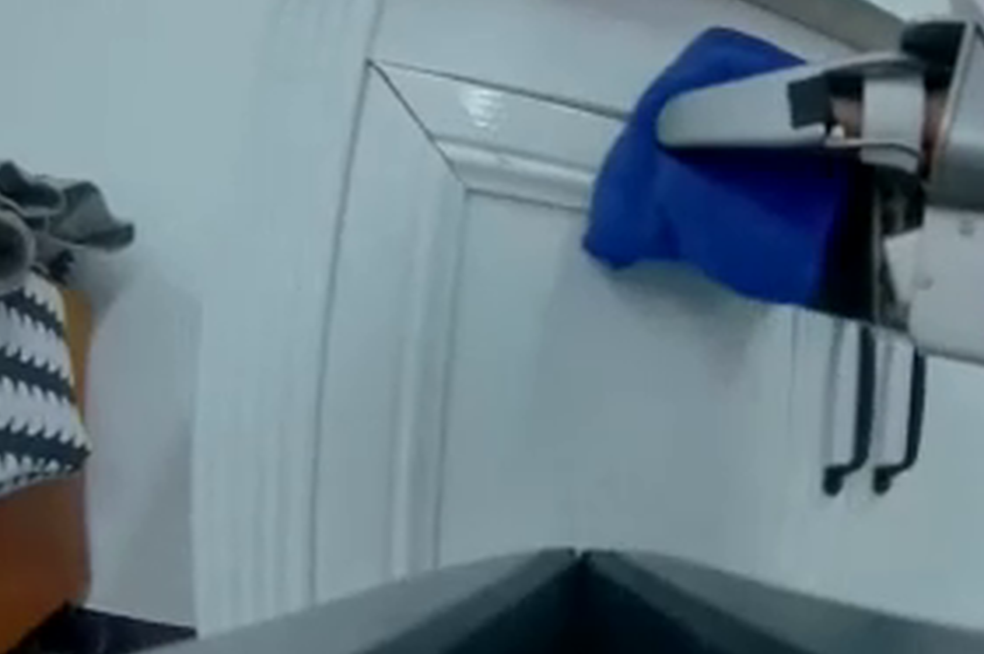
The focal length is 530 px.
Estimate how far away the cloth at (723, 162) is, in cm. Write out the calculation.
Physical size ≈ 9.4 cm
Edge pixels: (622, 137), (846, 193)
Size in pixels = √((846 − 622)² + (193 − 137)²) = 231 px
Distance = focal length × physical size ÷ size in pixels = 530 × 9.4 ÷ 231 = 21.6 cm
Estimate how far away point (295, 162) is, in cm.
20.2
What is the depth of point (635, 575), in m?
0.091
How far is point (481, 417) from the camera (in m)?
0.223
